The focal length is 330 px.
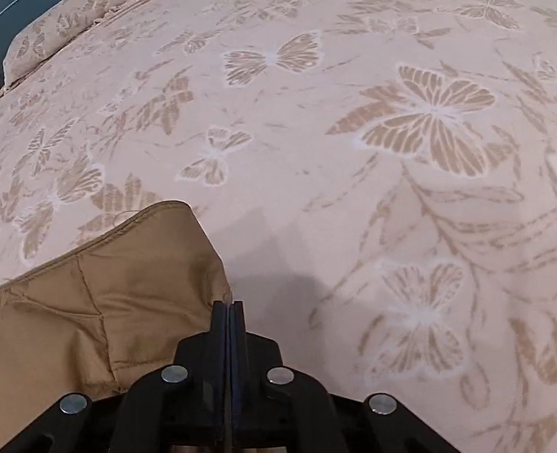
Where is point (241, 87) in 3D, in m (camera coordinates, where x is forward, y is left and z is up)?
(0.317, 0.035, 0.144)

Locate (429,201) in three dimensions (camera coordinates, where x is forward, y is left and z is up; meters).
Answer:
(0.190, -0.095, 0.015)

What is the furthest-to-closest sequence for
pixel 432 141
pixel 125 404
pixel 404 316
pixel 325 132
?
pixel 325 132
pixel 432 141
pixel 404 316
pixel 125 404

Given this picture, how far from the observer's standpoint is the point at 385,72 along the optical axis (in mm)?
270

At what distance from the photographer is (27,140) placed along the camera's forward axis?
0.463m

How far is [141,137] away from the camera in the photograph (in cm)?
31.7

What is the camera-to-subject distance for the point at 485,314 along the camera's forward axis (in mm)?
142

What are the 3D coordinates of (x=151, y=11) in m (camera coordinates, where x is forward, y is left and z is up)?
(0.695, 0.321, 0.584)

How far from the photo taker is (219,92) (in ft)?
1.057

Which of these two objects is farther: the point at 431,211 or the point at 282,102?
the point at 282,102

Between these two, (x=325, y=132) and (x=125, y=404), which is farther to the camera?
(x=325, y=132)

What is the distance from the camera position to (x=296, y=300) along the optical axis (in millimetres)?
178

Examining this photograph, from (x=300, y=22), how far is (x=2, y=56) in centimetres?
161.4

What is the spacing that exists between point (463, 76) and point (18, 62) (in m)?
1.401

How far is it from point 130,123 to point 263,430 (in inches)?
14.52

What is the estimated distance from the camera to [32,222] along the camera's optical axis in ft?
0.993

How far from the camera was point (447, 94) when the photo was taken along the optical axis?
0.235m

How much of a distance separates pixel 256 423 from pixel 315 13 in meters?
0.471

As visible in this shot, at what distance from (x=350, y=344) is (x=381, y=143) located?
0.469 ft

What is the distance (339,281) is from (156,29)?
641 millimetres

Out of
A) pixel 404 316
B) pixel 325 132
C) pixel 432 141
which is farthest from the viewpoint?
pixel 325 132

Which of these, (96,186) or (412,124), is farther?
(96,186)

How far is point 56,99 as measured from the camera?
525mm
